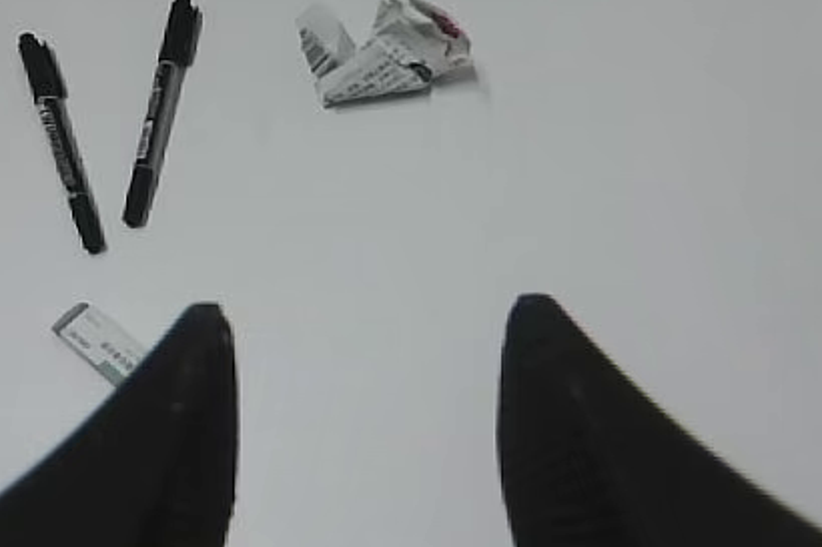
If the eraser were removed, would the number of items to the right of the gripper, from the camera's view, go down?
no
Hit the eraser from its right side, as seen in the image: would it move toward the picture's middle?
no
